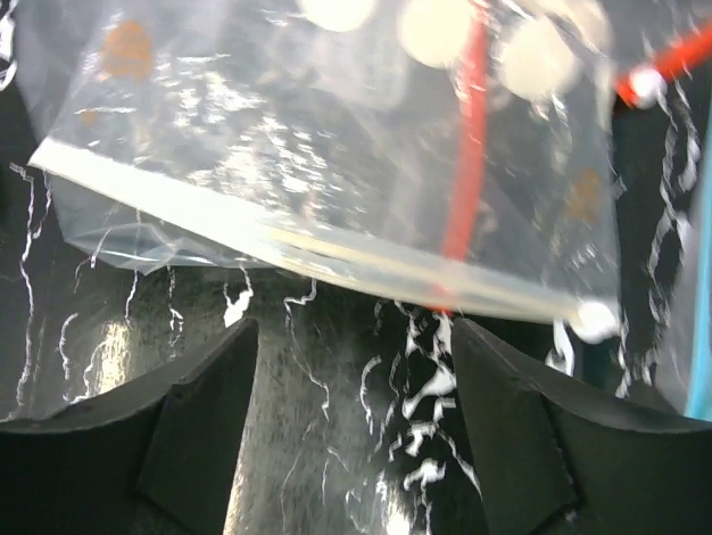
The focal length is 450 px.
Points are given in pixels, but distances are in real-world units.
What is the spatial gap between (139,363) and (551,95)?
0.26 m

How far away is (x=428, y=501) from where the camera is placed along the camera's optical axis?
232 millimetres

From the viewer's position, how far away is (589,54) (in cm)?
18.8

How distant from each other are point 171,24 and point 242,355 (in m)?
0.14

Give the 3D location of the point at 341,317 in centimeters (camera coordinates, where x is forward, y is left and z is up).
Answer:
(24.8, 0.8, -2.8)

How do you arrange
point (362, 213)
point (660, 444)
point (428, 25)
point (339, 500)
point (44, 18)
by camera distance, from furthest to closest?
1. point (44, 18)
2. point (339, 500)
3. point (362, 213)
4. point (428, 25)
5. point (660, 444)

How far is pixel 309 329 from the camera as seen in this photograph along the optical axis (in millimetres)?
250

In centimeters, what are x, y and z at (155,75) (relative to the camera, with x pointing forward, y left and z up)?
(18.8, 8.5, 8.1)

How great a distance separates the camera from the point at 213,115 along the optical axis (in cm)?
19.1

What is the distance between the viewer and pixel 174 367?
0.332 ft

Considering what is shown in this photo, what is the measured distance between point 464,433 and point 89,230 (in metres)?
0.22

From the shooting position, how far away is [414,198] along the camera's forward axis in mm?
214

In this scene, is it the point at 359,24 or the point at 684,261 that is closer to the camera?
the point at 359,24

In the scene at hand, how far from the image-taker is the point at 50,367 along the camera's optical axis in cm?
27.4

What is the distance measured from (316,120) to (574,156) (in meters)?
0.12

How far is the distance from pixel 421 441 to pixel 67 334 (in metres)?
0.22

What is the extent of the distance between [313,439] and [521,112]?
19.7 cm

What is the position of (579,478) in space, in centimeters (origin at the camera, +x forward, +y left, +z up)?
(6.4, -3.3, -3.1)

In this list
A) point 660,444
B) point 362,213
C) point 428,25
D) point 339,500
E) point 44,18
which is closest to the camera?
point 660,444

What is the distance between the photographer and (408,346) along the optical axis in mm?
241

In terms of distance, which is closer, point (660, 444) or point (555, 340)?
point (660, 444)

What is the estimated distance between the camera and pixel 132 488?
0.07 m
